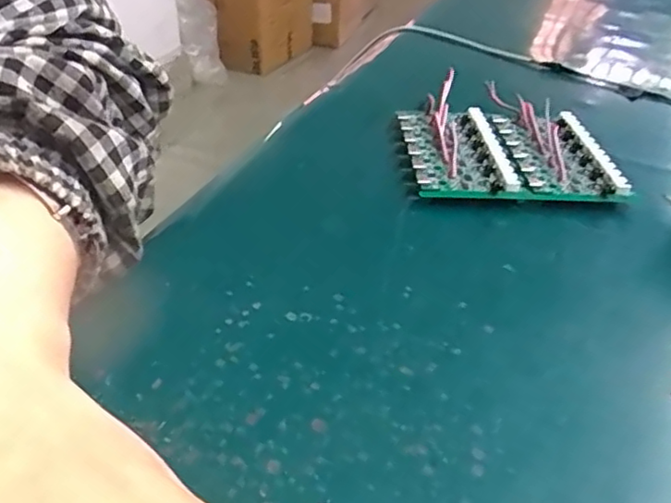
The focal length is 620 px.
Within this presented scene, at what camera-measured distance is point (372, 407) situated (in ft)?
0.758

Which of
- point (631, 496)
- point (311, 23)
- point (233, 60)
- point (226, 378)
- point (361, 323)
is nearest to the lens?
point (631, 496)

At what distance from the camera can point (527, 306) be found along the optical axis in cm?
27.9

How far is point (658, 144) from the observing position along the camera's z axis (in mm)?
403

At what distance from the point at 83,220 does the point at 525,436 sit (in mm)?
181

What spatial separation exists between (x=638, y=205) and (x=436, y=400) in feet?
0.615

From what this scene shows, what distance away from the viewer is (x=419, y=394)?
0.776ft

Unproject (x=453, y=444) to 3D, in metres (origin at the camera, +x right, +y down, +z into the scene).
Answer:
(0.041, 0.068, 0.219)

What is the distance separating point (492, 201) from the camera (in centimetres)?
34.1

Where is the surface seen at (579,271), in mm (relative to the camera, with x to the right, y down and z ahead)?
(116, 9, 295)

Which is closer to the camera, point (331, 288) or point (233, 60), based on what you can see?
point (331, 288)

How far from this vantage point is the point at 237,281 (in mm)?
283

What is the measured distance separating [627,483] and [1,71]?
264 mm

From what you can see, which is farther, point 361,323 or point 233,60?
point 233,60

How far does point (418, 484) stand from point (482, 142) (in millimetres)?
227

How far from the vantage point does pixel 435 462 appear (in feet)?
0.698

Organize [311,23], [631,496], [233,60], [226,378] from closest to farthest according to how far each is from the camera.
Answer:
[631,496] < [226,378] < [233,60] < [311,23]

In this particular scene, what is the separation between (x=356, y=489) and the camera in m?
0.204

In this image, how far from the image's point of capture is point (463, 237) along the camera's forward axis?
1.066ft

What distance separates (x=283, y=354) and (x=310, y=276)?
51 millimetres

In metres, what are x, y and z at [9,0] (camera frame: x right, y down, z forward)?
(-0.135, -0.104, 0.257)

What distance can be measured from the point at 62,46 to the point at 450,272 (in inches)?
7.78

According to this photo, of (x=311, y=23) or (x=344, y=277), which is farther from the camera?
(x=311, y=23)
